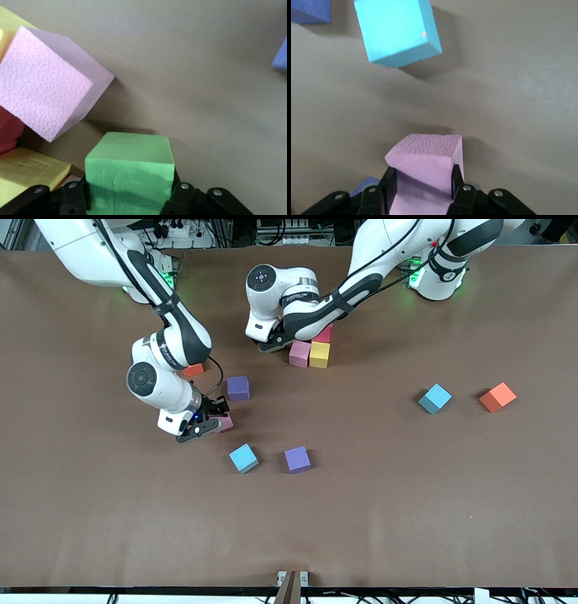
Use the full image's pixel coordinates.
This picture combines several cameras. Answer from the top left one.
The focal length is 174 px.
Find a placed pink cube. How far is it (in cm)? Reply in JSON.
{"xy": [46, 88], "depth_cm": 12.4}
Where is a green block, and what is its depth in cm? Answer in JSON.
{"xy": [130, 172], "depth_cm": 11.4}
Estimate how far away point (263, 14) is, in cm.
15.3
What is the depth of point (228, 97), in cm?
17.4
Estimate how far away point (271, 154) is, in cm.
18.8
